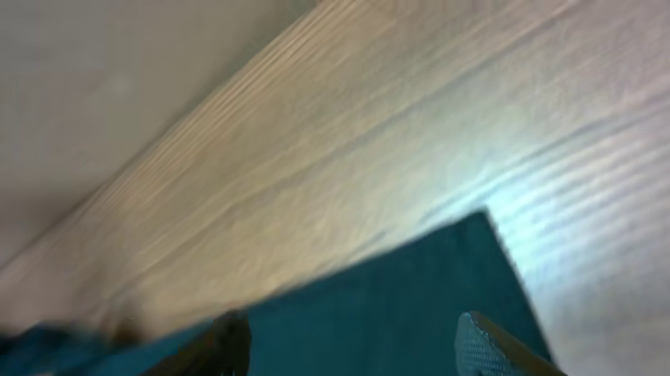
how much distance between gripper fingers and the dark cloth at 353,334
The dark cloth at 353,334 is 0.214 m away.
